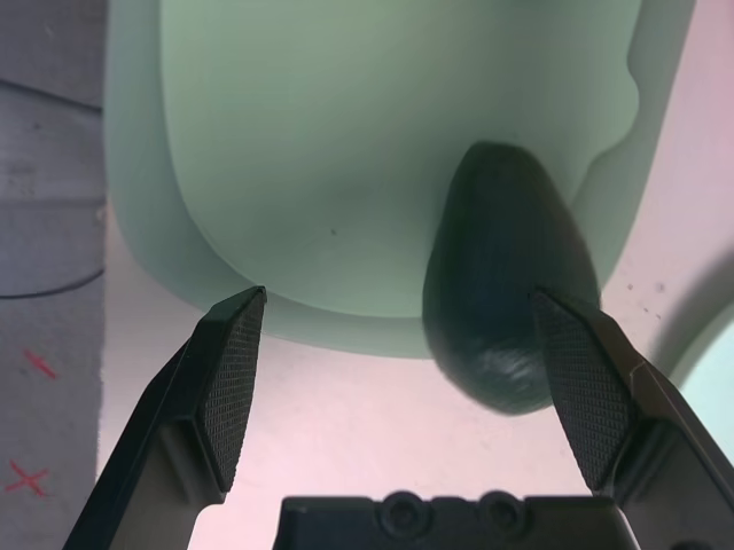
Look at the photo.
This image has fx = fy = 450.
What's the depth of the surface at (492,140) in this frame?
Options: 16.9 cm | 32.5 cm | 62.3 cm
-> 16.9 cm
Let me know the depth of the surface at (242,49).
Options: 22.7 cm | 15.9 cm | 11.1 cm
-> 15.9 cm
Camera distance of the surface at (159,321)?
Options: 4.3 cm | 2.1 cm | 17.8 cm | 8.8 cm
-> 17.8 cm
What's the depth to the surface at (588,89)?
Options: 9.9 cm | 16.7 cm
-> 16.7 cm
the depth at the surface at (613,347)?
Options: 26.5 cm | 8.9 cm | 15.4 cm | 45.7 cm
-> 8.9 cm
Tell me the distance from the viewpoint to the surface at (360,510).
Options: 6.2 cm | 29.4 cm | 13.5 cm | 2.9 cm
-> 6.2 cm
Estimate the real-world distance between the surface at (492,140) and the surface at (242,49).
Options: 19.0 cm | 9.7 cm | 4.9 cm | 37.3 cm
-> 9.7 cm
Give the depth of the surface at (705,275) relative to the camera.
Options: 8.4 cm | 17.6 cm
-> 17.6 cm
